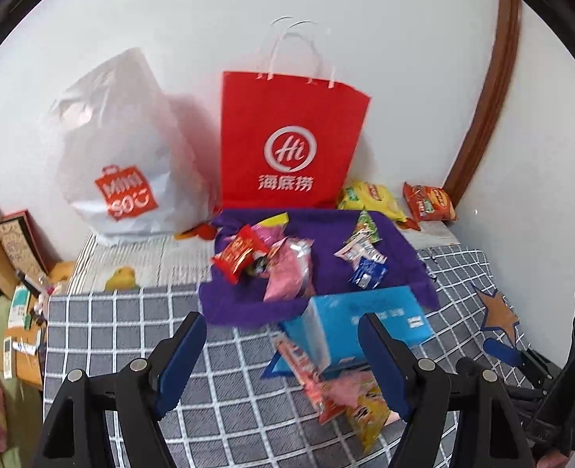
| the red packet near (238, 254) depth (from camera) | 30.6 centimeters. |
| pixel of the white plastic bag | (117, 155) |
| distance the red paper bag near (286, 144) to point (198, 51) | 23.7 centimeters. |
| pixel of the pink packets | (286, 270) |
